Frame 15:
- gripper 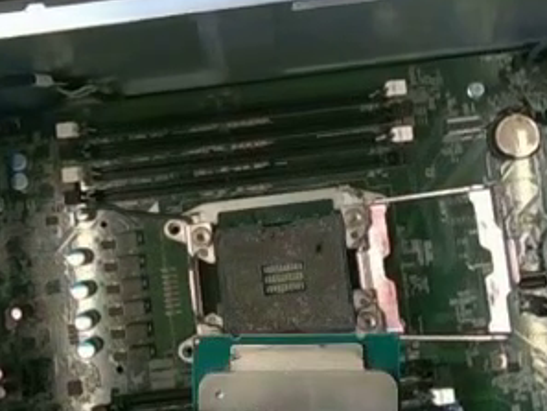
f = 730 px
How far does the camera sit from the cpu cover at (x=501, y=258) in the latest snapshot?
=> 337 mm
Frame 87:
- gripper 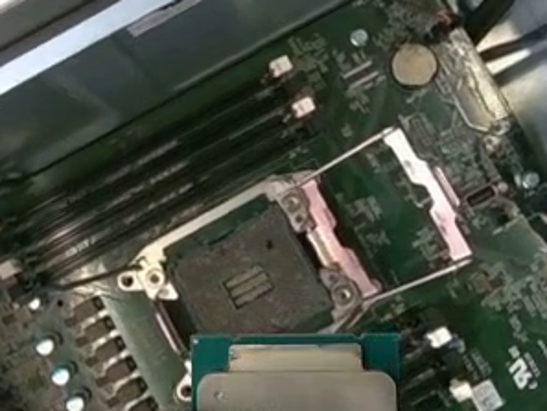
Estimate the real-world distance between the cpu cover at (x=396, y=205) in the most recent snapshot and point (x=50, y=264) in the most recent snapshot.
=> 159 mm
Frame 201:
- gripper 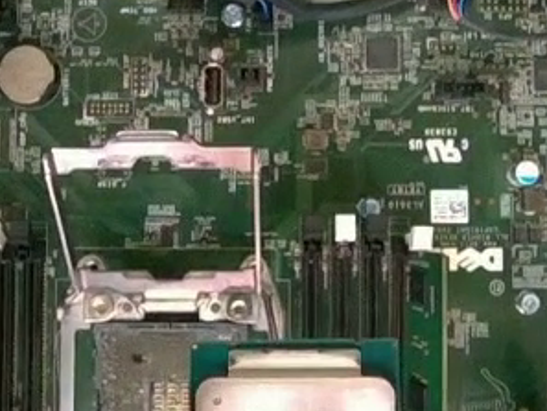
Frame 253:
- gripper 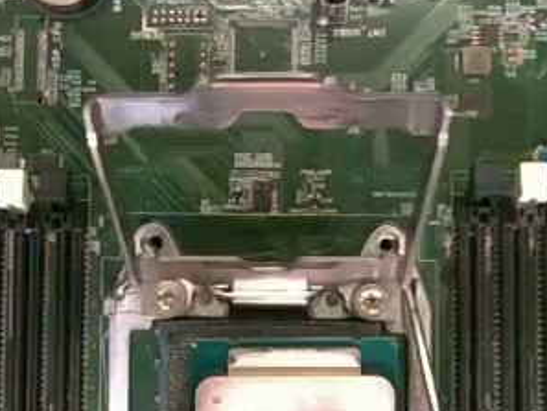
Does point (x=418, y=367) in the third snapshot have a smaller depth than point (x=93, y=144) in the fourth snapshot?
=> no
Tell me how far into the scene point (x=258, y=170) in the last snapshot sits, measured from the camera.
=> 176 mm
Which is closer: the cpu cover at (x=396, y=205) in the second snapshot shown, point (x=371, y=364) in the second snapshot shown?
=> point (x=371, y=364) in the second snapshot shown
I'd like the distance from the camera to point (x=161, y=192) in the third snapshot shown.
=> 251 mm
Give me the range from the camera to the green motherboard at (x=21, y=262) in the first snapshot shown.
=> 336 mm
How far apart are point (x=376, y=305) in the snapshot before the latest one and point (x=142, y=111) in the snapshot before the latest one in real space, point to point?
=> 103 mm
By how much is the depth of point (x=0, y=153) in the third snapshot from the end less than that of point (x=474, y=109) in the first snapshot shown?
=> 45 mm
